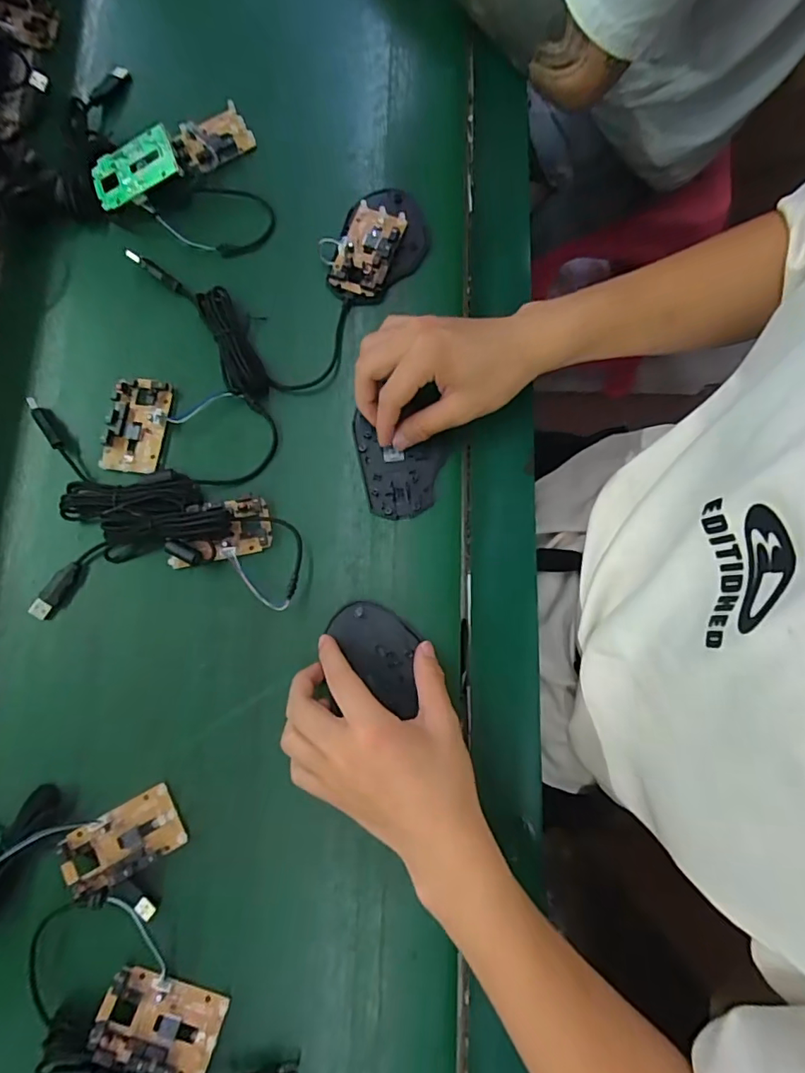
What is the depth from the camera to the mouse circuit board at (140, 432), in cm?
42.4
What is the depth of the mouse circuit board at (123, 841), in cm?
36.4
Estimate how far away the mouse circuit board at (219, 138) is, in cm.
47.2
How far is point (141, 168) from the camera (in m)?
0.446
